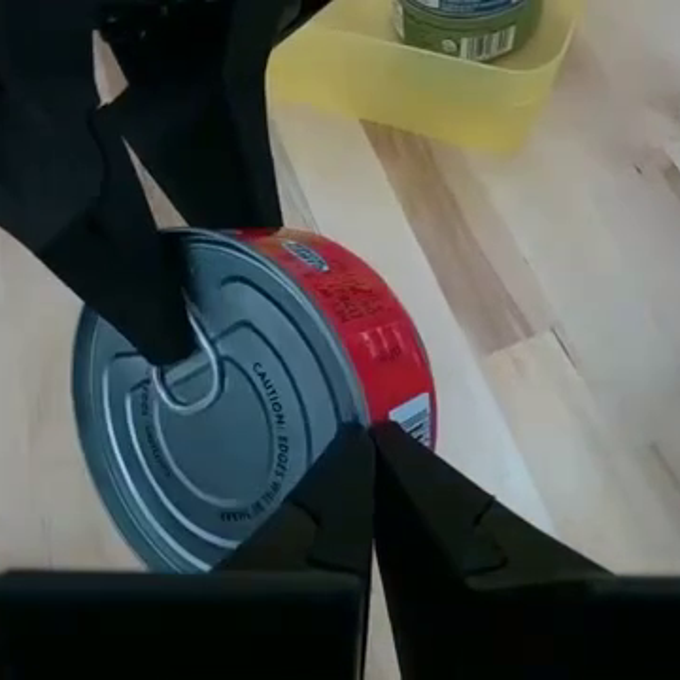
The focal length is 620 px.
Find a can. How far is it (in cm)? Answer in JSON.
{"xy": [208, 427], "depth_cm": 13.1}
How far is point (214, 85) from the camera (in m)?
0.147
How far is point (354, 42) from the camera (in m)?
0.285
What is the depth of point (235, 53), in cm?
14.5
